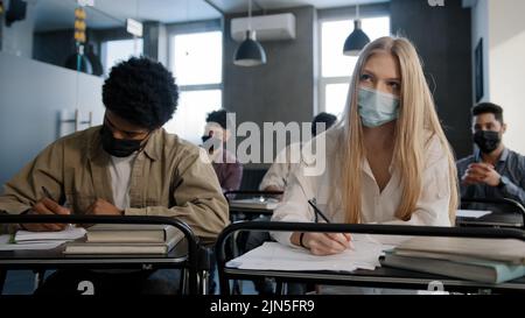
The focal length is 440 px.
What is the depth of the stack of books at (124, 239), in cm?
100.8
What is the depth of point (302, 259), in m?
0.896
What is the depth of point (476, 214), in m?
2.145
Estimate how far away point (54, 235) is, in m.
1.188
